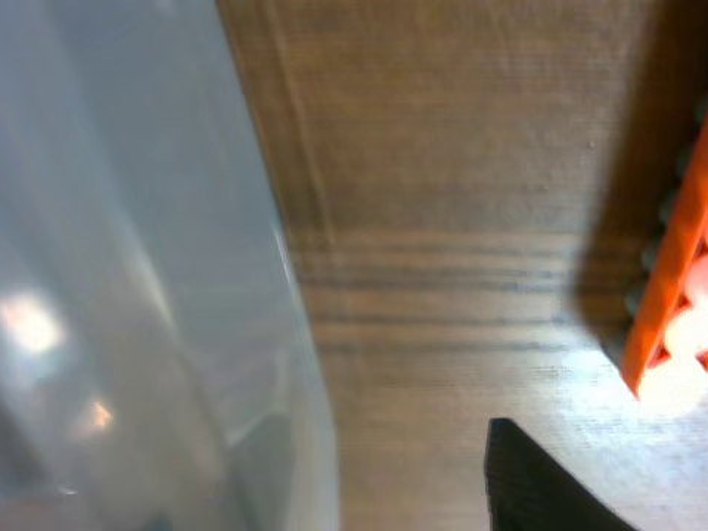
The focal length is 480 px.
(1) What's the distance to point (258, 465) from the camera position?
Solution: Close to 7.7 centimeters.
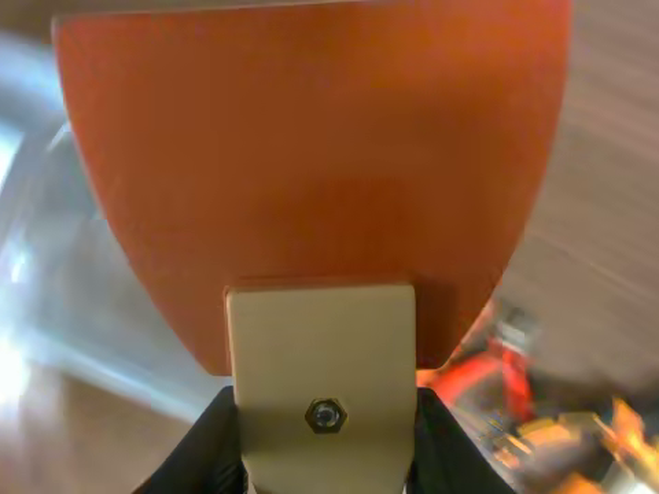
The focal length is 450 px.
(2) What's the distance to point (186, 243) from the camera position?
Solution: Close to 8.4 centimeters.
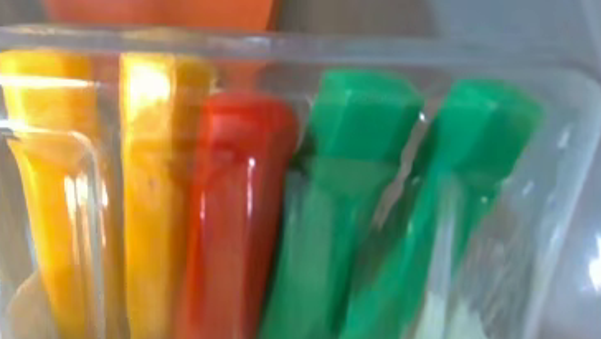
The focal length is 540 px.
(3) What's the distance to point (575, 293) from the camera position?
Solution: Close to 22.9 centimeters.
